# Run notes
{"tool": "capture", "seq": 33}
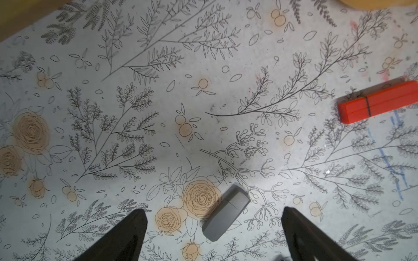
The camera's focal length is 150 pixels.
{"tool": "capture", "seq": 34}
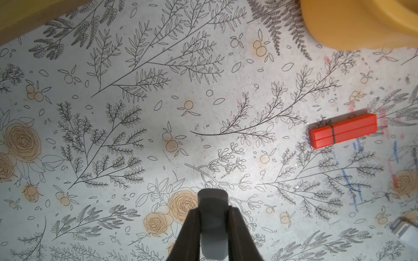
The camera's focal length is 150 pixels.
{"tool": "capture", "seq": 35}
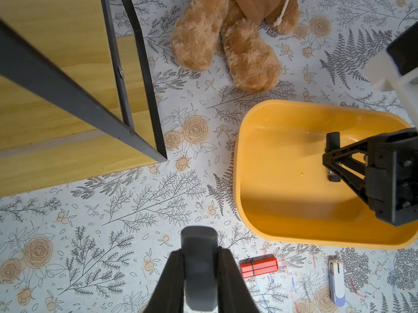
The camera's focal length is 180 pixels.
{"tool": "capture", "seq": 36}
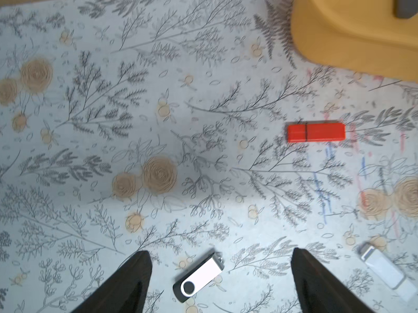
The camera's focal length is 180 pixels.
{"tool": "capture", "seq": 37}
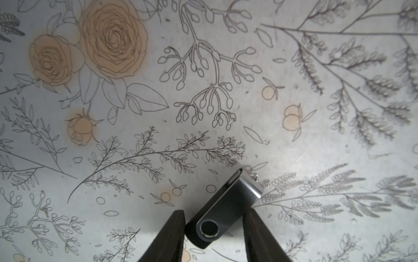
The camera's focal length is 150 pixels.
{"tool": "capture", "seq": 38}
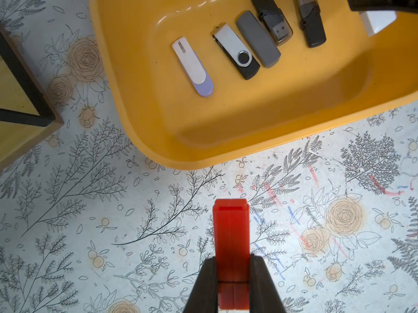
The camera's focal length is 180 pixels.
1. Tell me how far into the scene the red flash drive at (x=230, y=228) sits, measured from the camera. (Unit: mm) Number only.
73
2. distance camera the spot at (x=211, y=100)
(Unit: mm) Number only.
191
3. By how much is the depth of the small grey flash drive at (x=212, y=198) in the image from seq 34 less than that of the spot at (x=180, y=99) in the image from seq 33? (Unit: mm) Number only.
48
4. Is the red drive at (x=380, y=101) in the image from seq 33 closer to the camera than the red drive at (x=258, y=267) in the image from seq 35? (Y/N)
Y
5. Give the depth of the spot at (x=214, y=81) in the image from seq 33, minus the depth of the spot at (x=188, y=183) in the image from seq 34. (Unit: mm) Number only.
-26
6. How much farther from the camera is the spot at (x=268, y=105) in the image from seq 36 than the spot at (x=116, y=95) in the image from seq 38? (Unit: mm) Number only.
46
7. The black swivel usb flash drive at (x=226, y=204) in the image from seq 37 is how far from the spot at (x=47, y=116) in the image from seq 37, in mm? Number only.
121
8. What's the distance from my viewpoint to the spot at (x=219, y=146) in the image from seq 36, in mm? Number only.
189
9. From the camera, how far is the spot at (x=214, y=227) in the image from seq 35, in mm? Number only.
268
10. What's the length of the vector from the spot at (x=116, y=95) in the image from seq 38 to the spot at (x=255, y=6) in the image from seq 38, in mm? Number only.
154
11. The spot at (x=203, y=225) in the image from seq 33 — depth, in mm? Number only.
143
